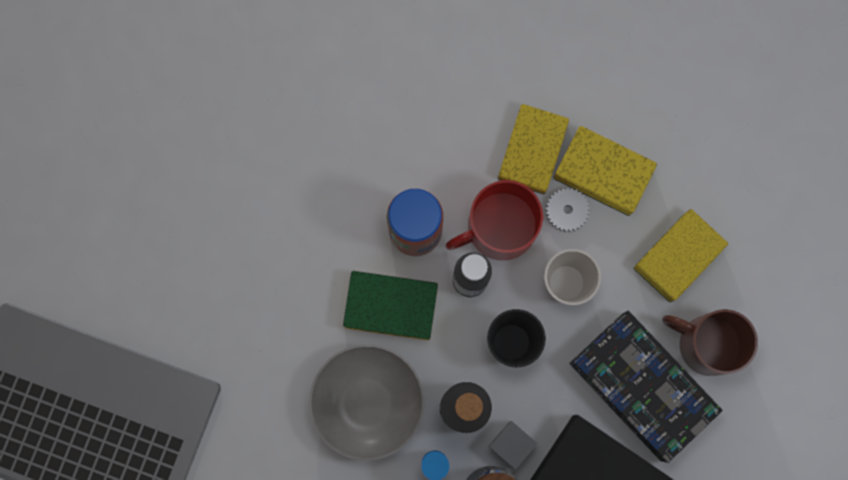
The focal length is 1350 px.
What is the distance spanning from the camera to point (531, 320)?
1.66 meters

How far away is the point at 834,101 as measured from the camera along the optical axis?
5.825 ft

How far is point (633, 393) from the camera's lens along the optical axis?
1668 millimetres

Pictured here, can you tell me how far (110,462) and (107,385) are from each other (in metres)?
0.10

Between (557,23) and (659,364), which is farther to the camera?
(557,23)

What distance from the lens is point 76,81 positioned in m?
1.78

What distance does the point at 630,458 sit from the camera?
165.1 cm

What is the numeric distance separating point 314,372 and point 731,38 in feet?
2.30

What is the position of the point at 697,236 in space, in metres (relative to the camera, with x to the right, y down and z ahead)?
(0.346, -0.004, 1.714)

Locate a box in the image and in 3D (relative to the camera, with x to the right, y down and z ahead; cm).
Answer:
(646, 387), at (27.4, 18.2, 166.9)

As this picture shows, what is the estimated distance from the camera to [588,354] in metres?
1.67

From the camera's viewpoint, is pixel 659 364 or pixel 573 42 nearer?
pixel 659 364

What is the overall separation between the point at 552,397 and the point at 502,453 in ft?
0.34

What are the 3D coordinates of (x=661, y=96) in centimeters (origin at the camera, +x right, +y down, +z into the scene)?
(31.2, -18.8, 177.6)

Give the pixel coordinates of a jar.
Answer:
(415, 221)

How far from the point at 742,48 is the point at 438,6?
15.94 inches

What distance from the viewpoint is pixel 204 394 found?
1712mm

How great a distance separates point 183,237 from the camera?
1750mm
